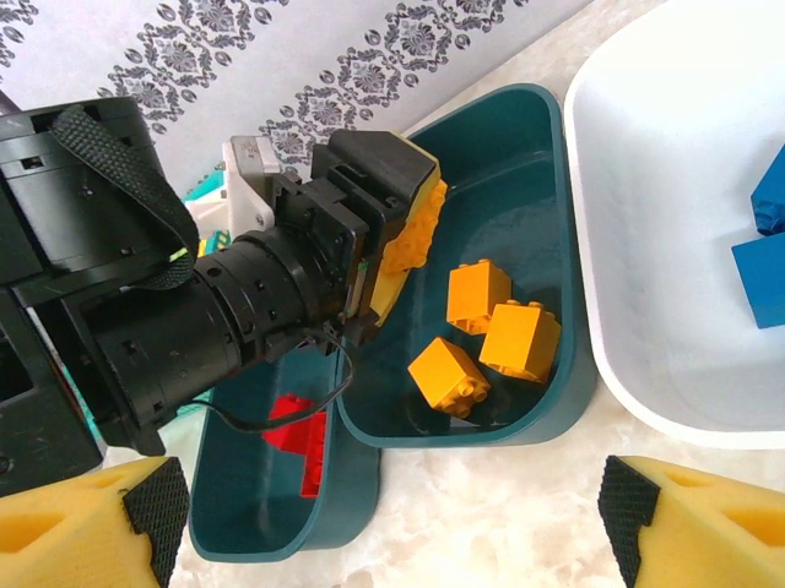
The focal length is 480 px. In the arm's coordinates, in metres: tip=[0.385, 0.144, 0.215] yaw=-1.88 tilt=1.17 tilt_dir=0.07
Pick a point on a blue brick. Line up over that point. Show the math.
Blue brick: at (758, 257)
Where the gripper would land: (683, 553)
Gap right in the picture ≈ 0.076 m
Gap up in the picture ≈ 0.113 m
Picture right, in the arm's axes = (cos(yaw), sin(yaw)) = (cos(-1.88), sin(-1.88)) = (-0.304, -0.953)
Picture up, in the arm's axes = (-sin(yaw), cos(yaw)) = (0.953, -0.304)
Move = gap right × picture right + gap up × picture up = 0.076 × (-0.304, -0.953) + 0.113 × (0.953, -0.304) = (0.085, -0.107) m
Target = tip + move = (0.385, 0.144) + (0.085, -0.107) = (0.470, 0.037) m
Distance to move = √(0.085² + (-0.107)²) = 0.137 m
Lined up to begin with (within 0.02 m)? 0.137 ≥ 0.02, so no
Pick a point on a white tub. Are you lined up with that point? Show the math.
White tub: at (675, 109)
Where the gripper would land: (683, 553)
Gap right in the picture ≈ 0.076 m
Gap up in the picture ≈ 0.246 m
Picture right, in the arm's axes = (cos(yaw), sin(yaw)) = (cos(-1.88), sin(-1.88)) = (-0.304, -0.953)
Picture up, in the arm's axes = (-sin(yaw), cos(yaw)) = (0.953, -0.304)
Move = gap right × picture right + gap up × picture up = 0.076 × (-0.304, -0.953) + 0.246 × (0.953, -0.304) = (0.211, -0.147) m
Target = tip + move = (0.385, 0.144) + (0.211, -0.147) = (0.596, -0.003) m
Distance to move = √(0.211² + (-0.147)²) = 0.257 m
Lined up (within 0.02 m)? 0.257 ≥ 0.02, so no
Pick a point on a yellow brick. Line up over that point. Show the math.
Yellow brick: at (521, 339)
Where the gripper would land: (683, 553)
Gap right in the picture ≈ -0.045 m
Gap up in the picture ≈ 0.114 m
Picture right, in the arm's axes = (cos(yaw), sin(yaw)) = (cos(-1.88), sin(-1.88)) = (-0.304, -0.953)
Picture up, in the arm's axes = (-sin(yaw), cos(yaw)) = (0.953, -0.304)
Move = gap right × picture right + gap up × picture up = -0.045 × (-0.304, -0.953) + 0.114 × (0.953, -0.304) = (0.122, 0.008) m
Target = tip + move = (0.385, 0.144) + (0.122, 0.008) = (0.507, 0.152) m
Distance to move = √(0.122² + 0.008²) = 0.122 m
Lined up to begin with (within 0.02 m)? 0.122 ≥ 0.02, so no
